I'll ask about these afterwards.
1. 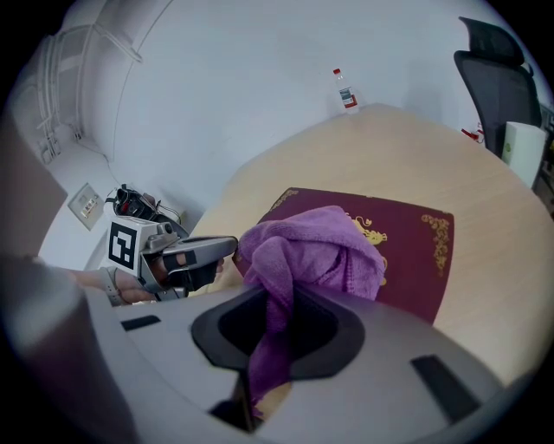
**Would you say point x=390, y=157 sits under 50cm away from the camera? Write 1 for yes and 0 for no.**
1

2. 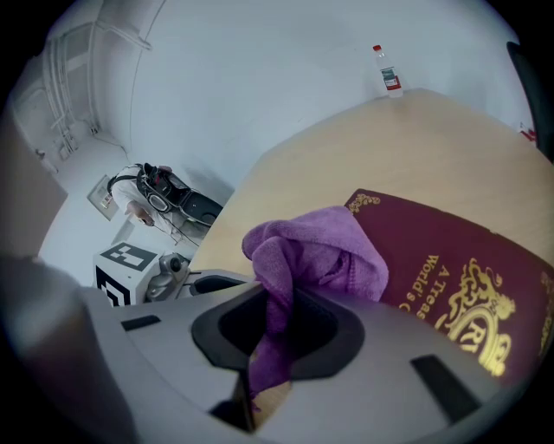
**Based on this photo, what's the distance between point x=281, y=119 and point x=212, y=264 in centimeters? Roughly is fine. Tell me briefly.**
A string stretched from point x=281, y=119 to point x=212, y=264 would measure 82cm.

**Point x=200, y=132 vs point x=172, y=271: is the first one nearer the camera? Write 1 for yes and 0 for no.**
0

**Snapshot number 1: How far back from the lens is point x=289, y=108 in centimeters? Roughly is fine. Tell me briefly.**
The distance between the lens and point x=289, y=108 is 64cm.

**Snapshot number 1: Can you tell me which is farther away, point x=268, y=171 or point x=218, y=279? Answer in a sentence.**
In terms of distance to the camera, between point x=268, y=171 and point x=218, y=279 the larger belongs to point x=268, y=171.

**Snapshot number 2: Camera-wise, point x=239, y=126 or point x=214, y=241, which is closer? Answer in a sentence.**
Out of point x=239, y=126 and point x=214, y=241, closest to the camera is point x=214, y=241.

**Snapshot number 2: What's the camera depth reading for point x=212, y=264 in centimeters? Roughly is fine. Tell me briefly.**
Point x=212, y=264 appears at a camera distance of 34cm.

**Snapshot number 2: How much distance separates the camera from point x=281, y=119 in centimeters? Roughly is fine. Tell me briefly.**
Point x=281, y=119 has a depth from the camera of 67cm.

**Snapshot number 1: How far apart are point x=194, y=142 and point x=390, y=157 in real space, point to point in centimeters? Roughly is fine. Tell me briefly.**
Measured point to point, point x=194, y=142 and point x=390, y=157 are 123cm apart.

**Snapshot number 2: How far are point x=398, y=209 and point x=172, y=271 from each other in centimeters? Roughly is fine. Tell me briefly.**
The distance of point x=398, y=209 from point x=172, y=271 is about 25cm.

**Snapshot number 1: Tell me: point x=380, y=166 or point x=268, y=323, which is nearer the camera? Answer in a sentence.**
Comparing point x=380, y=166 and point x=268, y=323, the smaller distance from the camera belongs to point x=268, y=323.

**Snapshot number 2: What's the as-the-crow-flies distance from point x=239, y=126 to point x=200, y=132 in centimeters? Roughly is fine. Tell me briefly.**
The estimated distance from point x=200, y=132 to point x=239, y=126 is 40cm.

